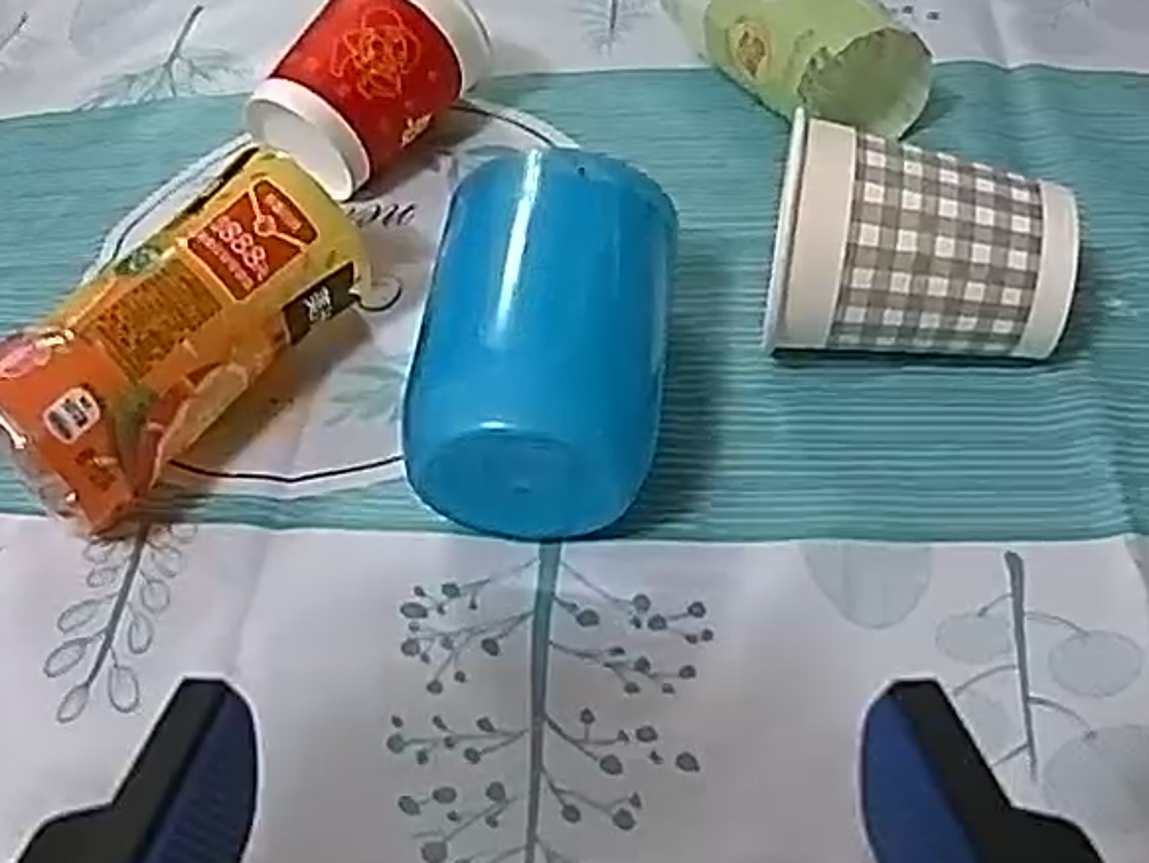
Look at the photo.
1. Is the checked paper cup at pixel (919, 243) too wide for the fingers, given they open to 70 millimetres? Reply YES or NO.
NO
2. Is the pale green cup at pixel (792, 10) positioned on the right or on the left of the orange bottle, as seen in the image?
right
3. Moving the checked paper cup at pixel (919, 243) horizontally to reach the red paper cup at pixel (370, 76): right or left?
left
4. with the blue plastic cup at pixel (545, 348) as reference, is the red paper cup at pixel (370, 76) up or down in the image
up
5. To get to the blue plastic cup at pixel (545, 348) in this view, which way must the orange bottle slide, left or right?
right
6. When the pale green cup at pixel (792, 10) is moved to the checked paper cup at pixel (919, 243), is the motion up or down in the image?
down
